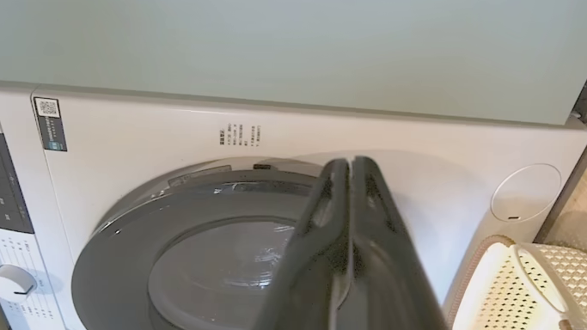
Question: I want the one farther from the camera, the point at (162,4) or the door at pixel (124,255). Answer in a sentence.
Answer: Comparing the point at (162,4) with the door at pixel (124,255), the object at greater depth is the door at pixel (124,255).

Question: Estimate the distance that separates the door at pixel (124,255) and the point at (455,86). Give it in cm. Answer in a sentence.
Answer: The actual distance between the door at pixel (124,255) and the point at (455,86) is close to 47.6cm.

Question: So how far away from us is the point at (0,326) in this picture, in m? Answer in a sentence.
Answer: From the lens, the point at (0,326) is about 0.718m away.

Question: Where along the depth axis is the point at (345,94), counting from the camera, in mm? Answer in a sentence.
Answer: From where the picture was taken, the point at (345,94) is about 474mm away.

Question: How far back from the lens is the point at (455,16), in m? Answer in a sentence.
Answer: The range from the camera to the point at (455,16) is 0.423m.

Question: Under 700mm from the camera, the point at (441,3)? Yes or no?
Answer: Yes.

